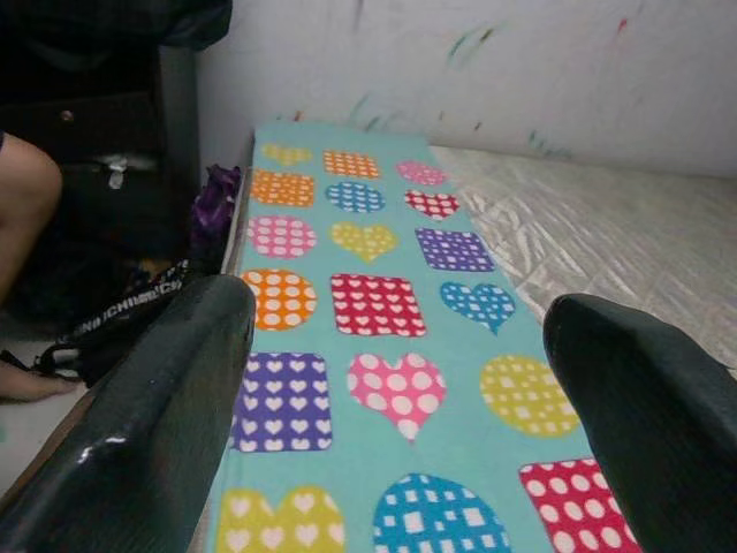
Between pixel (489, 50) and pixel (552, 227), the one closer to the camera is pixel (552, 227).
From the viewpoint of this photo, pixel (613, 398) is 7.8 cm away.
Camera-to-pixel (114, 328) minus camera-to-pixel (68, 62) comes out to 14.7 cm.
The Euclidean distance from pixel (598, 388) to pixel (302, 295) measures 62.9 cm.
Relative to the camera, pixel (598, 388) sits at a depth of 8.3 cm.
